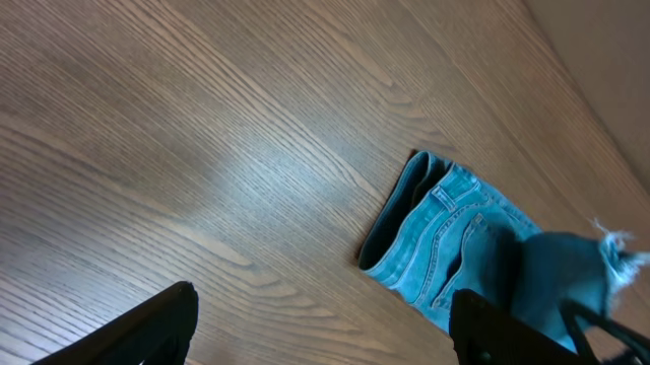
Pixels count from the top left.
Q1. How far apart sideways are the gripper tips and the jeans at x=452, y=241, and in what direction?
A1. Relative to the jaws, the side-to-side position of the jeans at x=452, y=241 is 16.8 cm right.

Q2. How far forward of the tool tip is the jeans at x=452, y=241, along the tool axis?
A2. Along where the gripper points, the separation between its tips and the jeans at x=452, y=241 is 28.7 cm.

